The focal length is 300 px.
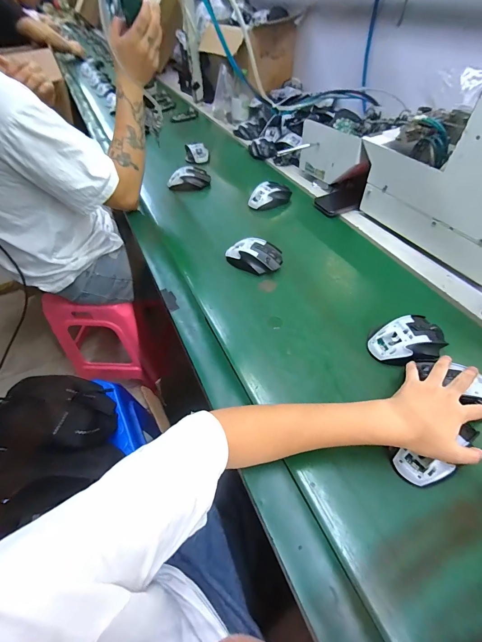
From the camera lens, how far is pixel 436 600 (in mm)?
297

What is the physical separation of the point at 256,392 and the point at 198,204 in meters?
0.572

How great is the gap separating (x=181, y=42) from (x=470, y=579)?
5.937 feet

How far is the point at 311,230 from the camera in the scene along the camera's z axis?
72.1 cm

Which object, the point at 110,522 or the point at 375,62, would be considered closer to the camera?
the point at 110,522

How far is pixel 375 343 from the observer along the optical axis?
473 mm

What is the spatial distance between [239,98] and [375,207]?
0.825 meters

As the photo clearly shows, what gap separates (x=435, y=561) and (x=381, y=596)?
7.1 centimetres

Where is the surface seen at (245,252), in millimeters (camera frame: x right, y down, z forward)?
(9, -136, 604)

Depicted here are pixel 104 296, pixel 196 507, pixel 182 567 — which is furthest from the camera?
pixel 104 296

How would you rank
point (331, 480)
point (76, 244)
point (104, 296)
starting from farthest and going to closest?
point (104, 296) → point (76, 244) → point (331, 480)

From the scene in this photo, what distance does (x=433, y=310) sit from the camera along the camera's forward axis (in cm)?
55.4

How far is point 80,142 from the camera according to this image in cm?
63.5

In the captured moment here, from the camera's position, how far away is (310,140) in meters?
0.774

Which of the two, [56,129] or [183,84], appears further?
[183,84]

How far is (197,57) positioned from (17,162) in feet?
3.569

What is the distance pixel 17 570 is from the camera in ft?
0.542

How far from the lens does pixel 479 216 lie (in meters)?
0.509

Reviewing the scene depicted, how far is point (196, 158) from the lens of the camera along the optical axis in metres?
0.971

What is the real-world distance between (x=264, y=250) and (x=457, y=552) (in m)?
0.513

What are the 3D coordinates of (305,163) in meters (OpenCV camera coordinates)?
(0.177, -0.433, 0.837)

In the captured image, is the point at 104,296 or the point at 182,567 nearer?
the point at 182,567

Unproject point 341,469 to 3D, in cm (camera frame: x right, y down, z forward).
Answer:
(12.2, 18.0, 36.8)
